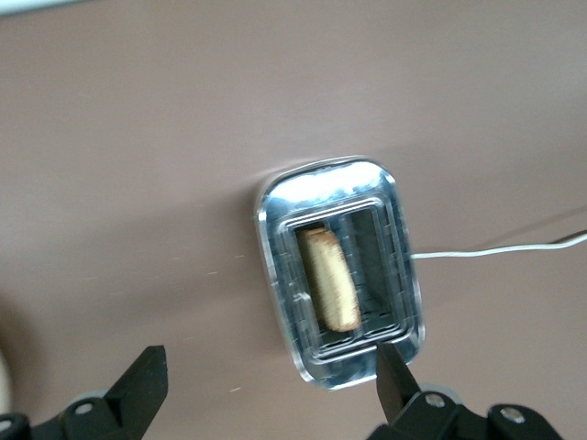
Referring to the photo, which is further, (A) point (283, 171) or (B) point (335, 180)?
(A) point (283, 171)

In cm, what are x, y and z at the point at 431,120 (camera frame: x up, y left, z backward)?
(15.7, -21.1, -54.9)

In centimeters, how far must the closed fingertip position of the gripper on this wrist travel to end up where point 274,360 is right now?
43.5

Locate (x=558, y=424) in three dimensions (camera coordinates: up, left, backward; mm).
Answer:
(-377, -485, -653)

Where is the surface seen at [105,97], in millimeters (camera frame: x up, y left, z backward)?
(171, 262, -486)

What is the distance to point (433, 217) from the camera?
22.46 inches

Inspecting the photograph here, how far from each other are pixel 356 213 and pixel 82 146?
0.389 m

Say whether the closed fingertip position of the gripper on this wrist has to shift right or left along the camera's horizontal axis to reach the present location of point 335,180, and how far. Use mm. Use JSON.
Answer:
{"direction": "right", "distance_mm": 50}

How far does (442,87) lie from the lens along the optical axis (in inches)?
21.46

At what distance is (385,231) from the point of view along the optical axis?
37.6 centimetres

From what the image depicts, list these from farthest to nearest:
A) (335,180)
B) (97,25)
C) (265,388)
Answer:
(265,388) > (97,25) > (335,180)

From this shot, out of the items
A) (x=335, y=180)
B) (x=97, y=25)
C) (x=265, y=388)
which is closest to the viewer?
(x=335, y=180)

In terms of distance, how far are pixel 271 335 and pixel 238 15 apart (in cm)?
47.6

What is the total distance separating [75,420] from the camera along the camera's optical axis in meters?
0.098

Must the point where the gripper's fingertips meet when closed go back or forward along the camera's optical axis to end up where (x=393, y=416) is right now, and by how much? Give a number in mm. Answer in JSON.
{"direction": "back", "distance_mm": 43}

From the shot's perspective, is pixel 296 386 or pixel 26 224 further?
pixel 296 386

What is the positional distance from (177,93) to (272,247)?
0.287 metres

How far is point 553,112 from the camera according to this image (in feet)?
1.882

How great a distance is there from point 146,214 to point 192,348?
21.8cm

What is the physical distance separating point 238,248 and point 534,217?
1.624ft

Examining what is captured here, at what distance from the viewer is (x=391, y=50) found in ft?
1.732

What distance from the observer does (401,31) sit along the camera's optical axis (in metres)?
0.526

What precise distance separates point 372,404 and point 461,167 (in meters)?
0.422

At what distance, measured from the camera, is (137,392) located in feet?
0.394

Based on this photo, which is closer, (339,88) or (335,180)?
(335,180)

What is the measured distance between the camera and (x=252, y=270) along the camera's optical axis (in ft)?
1.781

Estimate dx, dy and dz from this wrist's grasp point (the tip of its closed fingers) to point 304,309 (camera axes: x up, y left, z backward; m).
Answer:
(-0.034, -0.020, -0.214)
